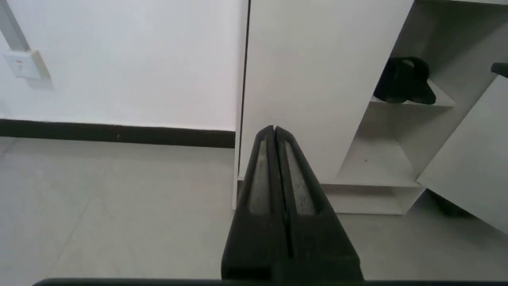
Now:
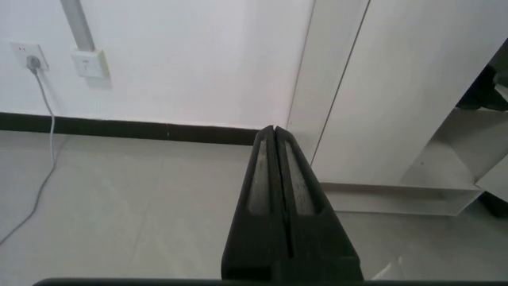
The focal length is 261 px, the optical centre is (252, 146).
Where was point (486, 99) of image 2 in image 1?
[415, 93]
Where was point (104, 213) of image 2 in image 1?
[37, 214]
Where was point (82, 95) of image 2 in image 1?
[24, 97]
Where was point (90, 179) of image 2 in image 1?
[30, 181]
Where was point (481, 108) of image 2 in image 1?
[407, 101]
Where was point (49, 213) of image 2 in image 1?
out of view
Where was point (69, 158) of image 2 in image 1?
[12, 160]
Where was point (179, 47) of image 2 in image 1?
[114, 47]
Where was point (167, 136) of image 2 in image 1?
[115, 137]
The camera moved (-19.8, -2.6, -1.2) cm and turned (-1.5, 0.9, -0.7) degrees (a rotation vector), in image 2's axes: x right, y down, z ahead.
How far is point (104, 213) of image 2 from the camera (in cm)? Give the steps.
Same point in image 1: (37, 214)
Lens distortion: small
Without the rotation = (37, 214) rotated by (1.5, -0.9, 0.7) degrees = (31, 205)
Shift in x = 31 - 104 = -73 px
Pixels from centre = 31 - 252 = -221 px
Depth = (focal length * move right - pixels from centre * move ahead) / shift = (261 * (-19.8) - (-221) * (-1.2)) / (-73) = (-5167.8 - 265.2) / (-73) = -5433 / (-73) = 74.4 cm
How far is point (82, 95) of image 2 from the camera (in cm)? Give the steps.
Same point in image 1: (24, 97)
Lens distortion: small
Without the rotation = (24, 97) rotated by (1.5, -0.9, 0.7) degrees = (16, 86)
Shift in x = 16 - 82 = -66 px
Pixels from centre = 16 - 252 = -236 px
Depth = (focal length * move right - pixels from centre * move ahead) / shift = (261 * (-19.8) - (-236) * (-1.2)) / (-66) = (-5167.8 - 283.2) / (-66) = -5451 / (-66) = 82.6 cm
